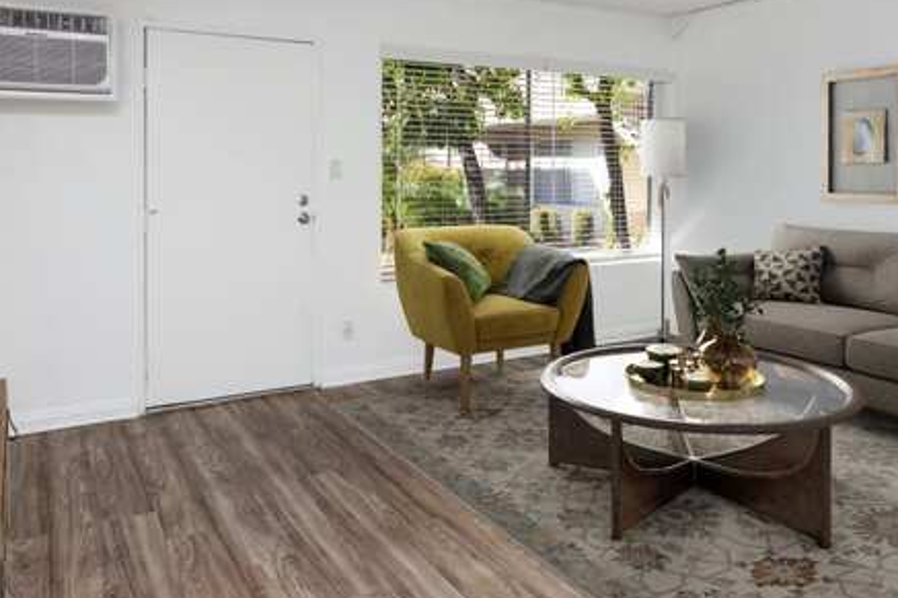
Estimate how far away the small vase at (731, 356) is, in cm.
283.8
